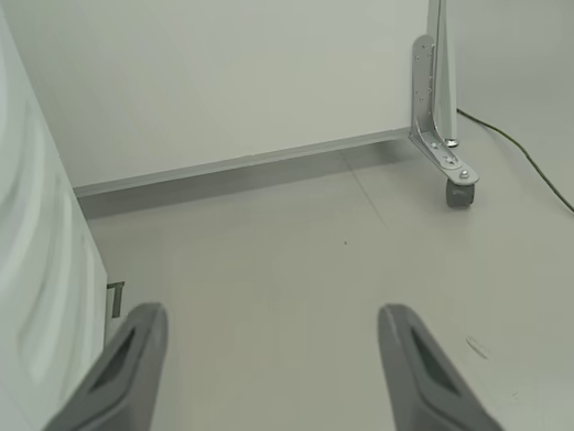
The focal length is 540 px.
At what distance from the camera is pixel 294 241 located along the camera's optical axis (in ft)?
2.90

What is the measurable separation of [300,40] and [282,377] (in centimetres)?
52.2

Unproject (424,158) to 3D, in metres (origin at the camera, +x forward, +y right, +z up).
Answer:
(1.072, 0.254, 0.106)

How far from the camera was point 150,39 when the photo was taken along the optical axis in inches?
32.76

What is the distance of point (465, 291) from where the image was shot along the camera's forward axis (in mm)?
757

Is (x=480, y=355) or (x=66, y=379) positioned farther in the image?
(x=480, y=355)

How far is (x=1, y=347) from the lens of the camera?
0.38 metres

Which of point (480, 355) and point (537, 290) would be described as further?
point (537, 290)

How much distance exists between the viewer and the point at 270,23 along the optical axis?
864mm

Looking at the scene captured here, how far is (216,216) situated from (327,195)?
0.665 feet

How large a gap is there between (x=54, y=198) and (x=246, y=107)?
1.257ft

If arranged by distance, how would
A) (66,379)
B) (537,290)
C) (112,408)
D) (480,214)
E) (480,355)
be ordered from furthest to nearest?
(480,214), (537,290), (480,355), (66,379), (112,408)

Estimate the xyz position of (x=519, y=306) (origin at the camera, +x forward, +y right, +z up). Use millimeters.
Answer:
(725, 305, -121)

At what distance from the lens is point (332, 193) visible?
39.29 inches

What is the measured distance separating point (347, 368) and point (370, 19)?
0.55 meters

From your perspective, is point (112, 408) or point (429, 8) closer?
point (112, 408)

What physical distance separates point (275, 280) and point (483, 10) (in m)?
1.48

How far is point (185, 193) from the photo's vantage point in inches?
41.01

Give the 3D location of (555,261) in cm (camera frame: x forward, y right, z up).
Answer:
(79.7, 38.2, -6.7)

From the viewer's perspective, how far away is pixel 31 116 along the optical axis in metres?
0.63

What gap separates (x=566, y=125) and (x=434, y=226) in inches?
18.37

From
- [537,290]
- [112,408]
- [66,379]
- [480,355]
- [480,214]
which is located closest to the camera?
[112,408]

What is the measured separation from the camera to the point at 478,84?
1395 millimetres
